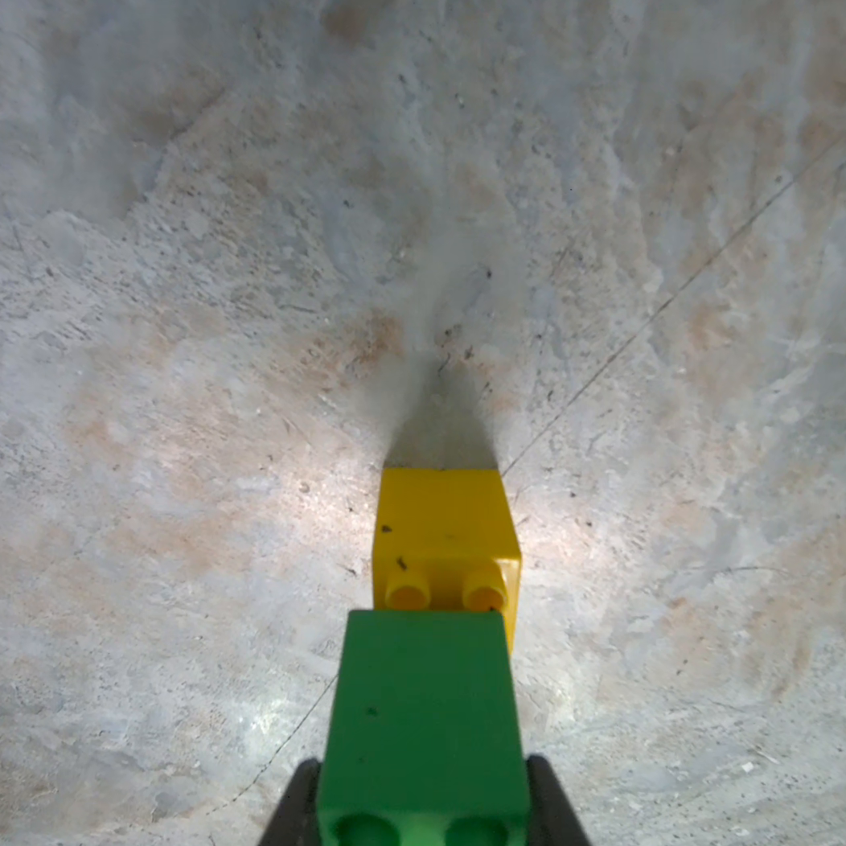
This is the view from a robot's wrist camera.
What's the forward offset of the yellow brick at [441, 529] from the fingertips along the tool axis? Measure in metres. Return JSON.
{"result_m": 0.046}
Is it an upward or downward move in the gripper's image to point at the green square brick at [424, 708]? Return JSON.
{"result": "up"}
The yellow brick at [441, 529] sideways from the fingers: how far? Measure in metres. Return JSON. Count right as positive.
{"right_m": 0.004}
